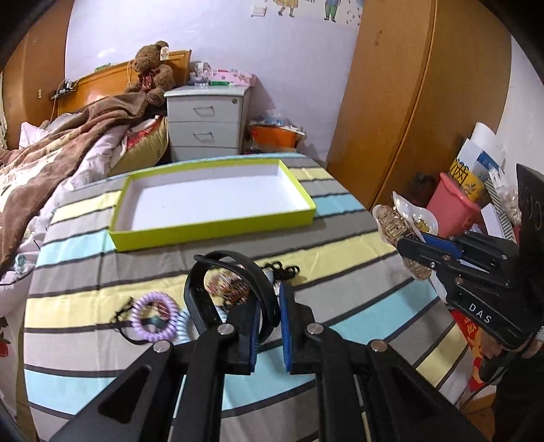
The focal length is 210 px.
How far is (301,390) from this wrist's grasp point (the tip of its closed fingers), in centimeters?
11.1

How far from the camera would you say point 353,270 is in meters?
0.257

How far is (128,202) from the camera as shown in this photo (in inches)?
10.75

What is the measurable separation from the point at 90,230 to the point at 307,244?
12.92 inches

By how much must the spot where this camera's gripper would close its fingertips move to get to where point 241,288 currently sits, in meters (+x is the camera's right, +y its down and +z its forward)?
(-0.027, 0.020, 0.077)

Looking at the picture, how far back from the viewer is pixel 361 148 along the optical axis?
0.892 metres

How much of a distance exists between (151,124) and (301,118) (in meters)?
0.974

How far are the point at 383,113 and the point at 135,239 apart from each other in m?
0.932

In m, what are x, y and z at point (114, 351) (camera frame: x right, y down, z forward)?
(-0.152, 0.115, 0.139)

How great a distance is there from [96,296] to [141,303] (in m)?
0.070

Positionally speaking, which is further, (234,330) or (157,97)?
(157,97)

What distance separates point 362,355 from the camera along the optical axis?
61 millimetres

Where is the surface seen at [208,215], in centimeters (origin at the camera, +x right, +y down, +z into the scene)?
(-8.6, -2.6, 28.9)

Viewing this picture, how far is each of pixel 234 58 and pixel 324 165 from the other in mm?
1046

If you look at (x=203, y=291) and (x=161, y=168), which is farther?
(x=161, y=168)

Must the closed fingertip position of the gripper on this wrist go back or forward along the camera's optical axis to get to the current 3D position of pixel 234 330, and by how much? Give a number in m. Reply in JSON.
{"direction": "back", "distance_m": 0.057}

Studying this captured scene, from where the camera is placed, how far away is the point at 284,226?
288mm

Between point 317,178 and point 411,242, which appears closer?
point 411,242

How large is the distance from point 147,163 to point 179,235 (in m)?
0.817

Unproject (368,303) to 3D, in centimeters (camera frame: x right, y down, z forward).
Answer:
(12.0, 8.4, 22.3)

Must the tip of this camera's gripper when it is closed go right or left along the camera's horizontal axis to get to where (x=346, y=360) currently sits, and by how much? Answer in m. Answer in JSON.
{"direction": "right", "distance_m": 0.025}

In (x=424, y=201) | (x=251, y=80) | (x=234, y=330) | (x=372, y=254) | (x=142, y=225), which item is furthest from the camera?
(x=251, y=80)

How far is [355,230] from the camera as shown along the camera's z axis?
1.031 feet

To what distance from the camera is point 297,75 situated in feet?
3.543

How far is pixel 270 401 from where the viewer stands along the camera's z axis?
0.139 meters

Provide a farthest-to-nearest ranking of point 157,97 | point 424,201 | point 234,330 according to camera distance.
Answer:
point 157,97, point 424,201, point 234,330

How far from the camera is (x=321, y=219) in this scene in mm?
320
